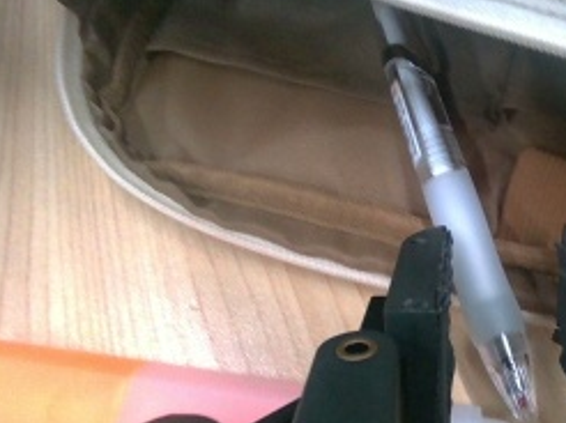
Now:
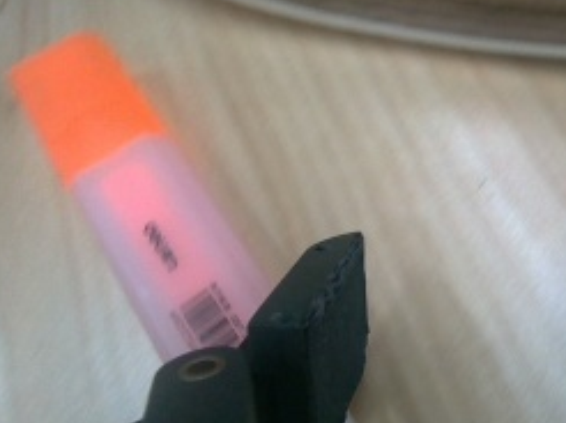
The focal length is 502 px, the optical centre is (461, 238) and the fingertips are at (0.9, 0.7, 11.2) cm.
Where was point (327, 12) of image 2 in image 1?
[305, 256]
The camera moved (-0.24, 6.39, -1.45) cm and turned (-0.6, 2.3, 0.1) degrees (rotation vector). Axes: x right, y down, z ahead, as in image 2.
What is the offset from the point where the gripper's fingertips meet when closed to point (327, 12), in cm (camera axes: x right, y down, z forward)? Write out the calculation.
Match in image 1: (305, 256)
Lens distortion: small
With the camera's turn undone = (305, 256) rotated by (0.6, -2.3, -0.1) degrees = (283, 251)
Disparity in y = 251 - 12 = 239 px
Pixels from centre = 251 - 238 = 13 px
Depth = (focal length * move down - pixels from centre * move ahead) / disparity = (502 * 6.39 - 13 * (-1.45)) / 239 = (3207.78 - (-18.85)) / 239 = 3226.63 / 239 = 13.5 cm
Right of the camera = (x - centre x) * depth / focal length = (327 - 461) * 13.5 / 502 = -3.6 cm
Down from the camera = (y - centre y) * depth / focal length = (12 - 238) * 13.5 / 502 = -6.1 cm
From the fingertips = (right, down, depth) - fingertips = (-3.6, -6.1, 13.5) - (0.9, 0.7, 11.2) = (-4.5, -6.8, 2.3) cm
Between the fingers? no
